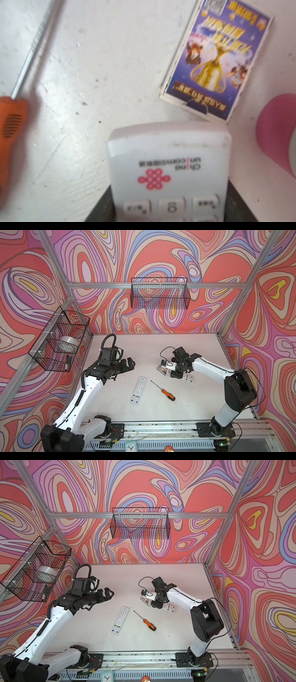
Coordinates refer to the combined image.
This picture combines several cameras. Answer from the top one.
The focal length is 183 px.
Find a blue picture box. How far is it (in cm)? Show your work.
Location: (217, 54)
Endpoints: (181, 36), (252, 66)
Apparent size = sqrt((252 - 181)^2 + (66 - 36)^2) = 77 px
Real size: about 5.9 cm
Distance = focal length * real size / apparent size = 183 * 5.9 / 77 = 14.0 cm
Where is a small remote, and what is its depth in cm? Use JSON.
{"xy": [169, 176], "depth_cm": 7.1}
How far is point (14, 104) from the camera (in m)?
0.130
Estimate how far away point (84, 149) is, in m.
0.152
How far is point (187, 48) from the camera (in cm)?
13.5
